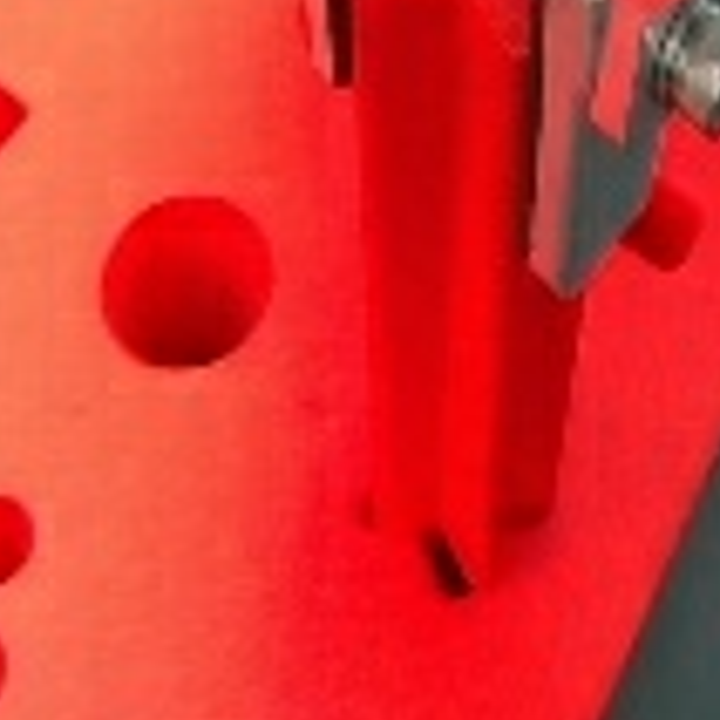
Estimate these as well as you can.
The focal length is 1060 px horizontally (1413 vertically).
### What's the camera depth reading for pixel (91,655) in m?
I'd say 0.193 metres.

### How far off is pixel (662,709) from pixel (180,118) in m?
0.150 metres

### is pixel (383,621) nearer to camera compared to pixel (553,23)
No

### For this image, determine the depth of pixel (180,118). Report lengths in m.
Somewhere near 0.247 metres.

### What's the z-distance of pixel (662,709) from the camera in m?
Depth: 0.239 metres.

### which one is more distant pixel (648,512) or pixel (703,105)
Pixel (648,512) is the farther one.

